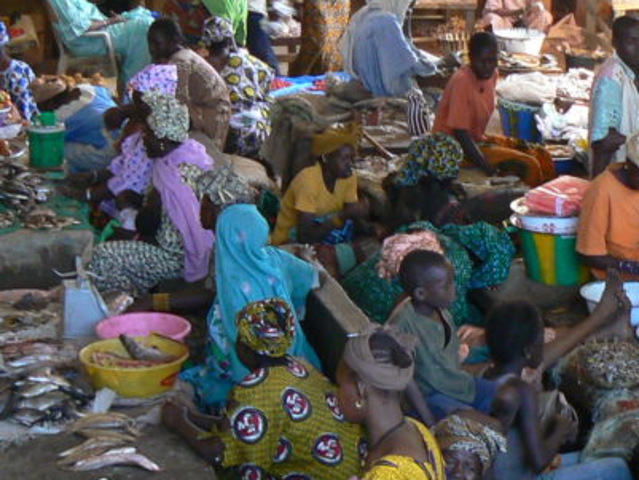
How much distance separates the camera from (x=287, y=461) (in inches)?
272

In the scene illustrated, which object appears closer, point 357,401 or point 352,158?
point 357,401

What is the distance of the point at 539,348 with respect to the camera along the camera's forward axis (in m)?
7.32

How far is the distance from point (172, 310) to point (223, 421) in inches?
68.1

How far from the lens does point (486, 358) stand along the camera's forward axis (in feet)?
27.0

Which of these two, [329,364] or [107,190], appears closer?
[329,364]

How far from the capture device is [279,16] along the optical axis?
51.6 feet

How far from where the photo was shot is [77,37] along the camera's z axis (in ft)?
45.8

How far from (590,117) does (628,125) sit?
0.70 feet

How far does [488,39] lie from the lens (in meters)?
10.7

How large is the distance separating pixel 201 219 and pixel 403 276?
6.61ft

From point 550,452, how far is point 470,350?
115 cm

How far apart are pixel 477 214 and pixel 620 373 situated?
1894 millimetres

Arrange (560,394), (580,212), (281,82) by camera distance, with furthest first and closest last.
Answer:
(281,82), (580,212), (560,394)

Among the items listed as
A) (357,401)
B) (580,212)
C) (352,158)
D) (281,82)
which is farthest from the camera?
(281,82)

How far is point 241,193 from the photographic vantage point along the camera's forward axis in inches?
356

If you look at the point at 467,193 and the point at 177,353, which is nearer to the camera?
the point at 177,353

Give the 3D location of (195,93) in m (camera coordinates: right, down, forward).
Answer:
(-0.73, -0.86, 10.95)

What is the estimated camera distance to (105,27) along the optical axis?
1400cm

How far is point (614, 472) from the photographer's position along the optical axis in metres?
7.42

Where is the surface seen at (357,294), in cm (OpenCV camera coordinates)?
(18, 25, 872)

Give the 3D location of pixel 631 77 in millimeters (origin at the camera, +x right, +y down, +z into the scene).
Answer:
(1632, -849, 9768)

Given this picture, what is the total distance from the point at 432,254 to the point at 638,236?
71.5 inches
